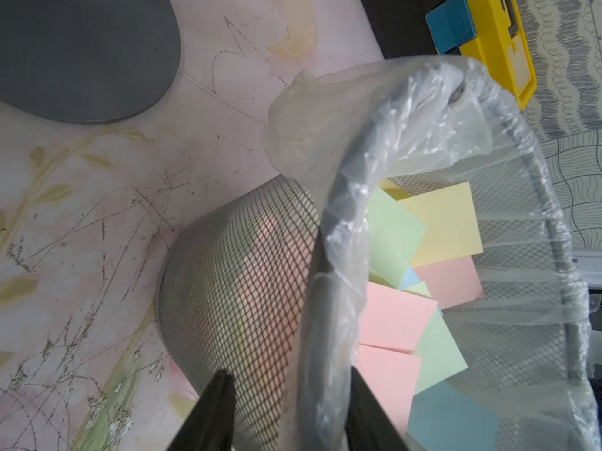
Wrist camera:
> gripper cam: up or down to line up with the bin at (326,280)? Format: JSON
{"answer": "up"}
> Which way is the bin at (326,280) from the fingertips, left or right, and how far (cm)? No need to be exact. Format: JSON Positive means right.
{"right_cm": 1}
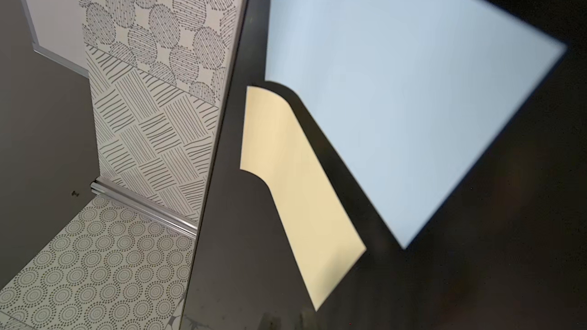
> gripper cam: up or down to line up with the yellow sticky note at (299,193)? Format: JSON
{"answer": "up"}
